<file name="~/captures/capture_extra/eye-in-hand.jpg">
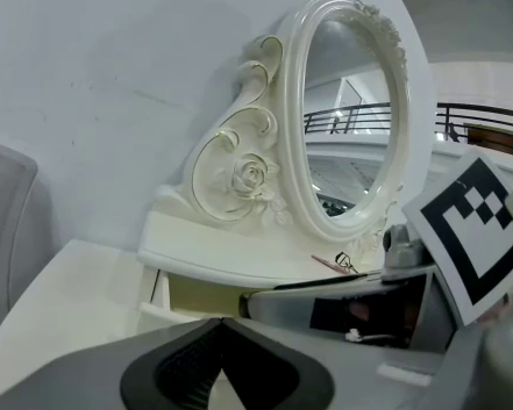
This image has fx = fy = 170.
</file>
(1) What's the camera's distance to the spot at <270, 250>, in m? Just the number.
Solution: 0.287
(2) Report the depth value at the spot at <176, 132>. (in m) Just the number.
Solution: 0.249
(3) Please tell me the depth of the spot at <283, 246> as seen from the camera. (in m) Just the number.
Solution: 0.355
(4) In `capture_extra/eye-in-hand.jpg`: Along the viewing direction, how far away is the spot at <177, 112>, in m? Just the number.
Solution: 0.244
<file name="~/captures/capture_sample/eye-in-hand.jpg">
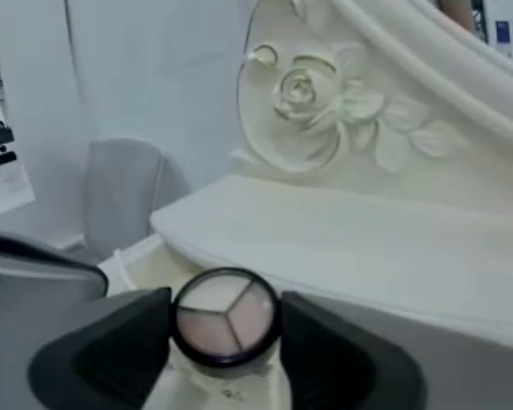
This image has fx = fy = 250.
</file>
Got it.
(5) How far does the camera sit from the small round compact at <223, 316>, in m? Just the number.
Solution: 0.102
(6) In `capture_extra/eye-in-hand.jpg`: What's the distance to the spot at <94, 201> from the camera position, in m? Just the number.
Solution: 0.203
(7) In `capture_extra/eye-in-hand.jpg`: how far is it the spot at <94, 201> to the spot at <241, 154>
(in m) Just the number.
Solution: 0.241
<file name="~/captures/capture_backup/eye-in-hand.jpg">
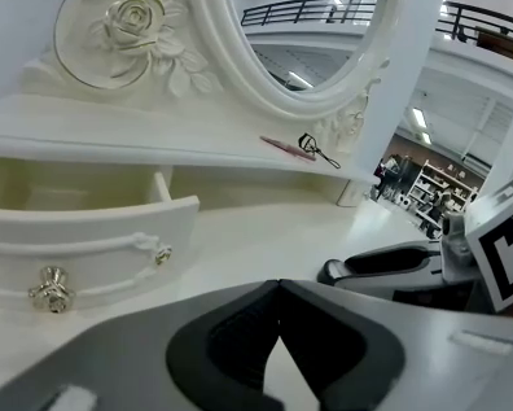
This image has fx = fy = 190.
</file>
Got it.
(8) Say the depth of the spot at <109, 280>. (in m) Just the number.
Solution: 0.102
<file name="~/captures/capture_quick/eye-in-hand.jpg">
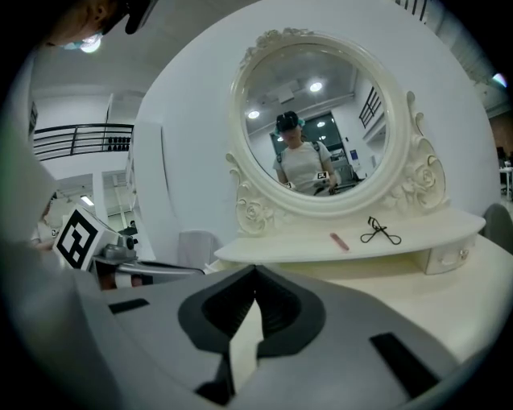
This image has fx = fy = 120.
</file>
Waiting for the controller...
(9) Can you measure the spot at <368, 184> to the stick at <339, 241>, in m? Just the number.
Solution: 0.153
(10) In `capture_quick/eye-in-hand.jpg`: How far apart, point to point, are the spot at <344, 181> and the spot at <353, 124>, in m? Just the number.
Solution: 0.169
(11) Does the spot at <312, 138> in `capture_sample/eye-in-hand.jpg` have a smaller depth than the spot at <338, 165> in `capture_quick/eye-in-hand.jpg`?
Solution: yes
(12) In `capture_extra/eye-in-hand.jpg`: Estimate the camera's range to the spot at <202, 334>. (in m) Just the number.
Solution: 0.070
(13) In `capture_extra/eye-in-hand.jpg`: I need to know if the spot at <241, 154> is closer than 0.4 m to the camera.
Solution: yes
